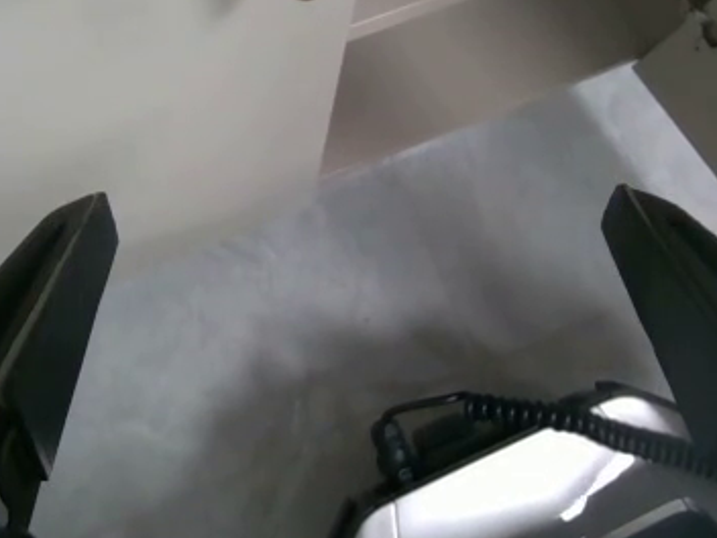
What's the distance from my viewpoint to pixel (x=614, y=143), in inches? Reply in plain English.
In camera coordinates, pixel (x=614, y=143) has a depth of 33.0 in.
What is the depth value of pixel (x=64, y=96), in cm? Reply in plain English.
Relative to the camera, pixel (x=64, y=96) sits at a depth of 26.5 cm.
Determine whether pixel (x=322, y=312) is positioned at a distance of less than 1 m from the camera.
yes
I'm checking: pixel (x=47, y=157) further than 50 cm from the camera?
no
